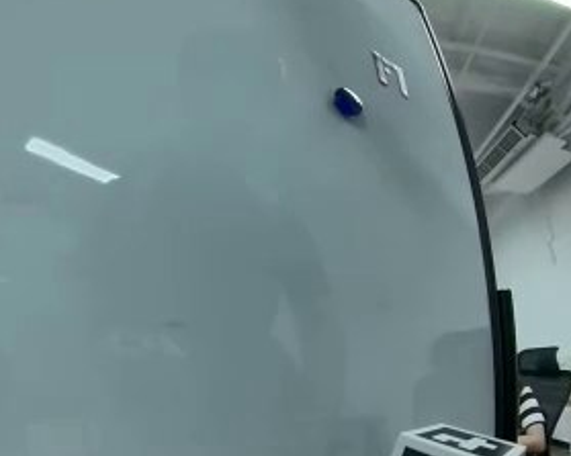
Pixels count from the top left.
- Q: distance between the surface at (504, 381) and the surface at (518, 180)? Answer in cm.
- I'd say 339.6 cm.
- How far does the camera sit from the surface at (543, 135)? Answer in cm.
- Roughly 227.7 cm from the viewpoint.
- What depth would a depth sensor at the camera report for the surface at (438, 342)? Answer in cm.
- 25.4 cm from the camera.
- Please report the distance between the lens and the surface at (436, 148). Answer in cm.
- Around 36.4 cm.
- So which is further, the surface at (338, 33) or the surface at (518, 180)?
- Probably the surface at (518, 180).
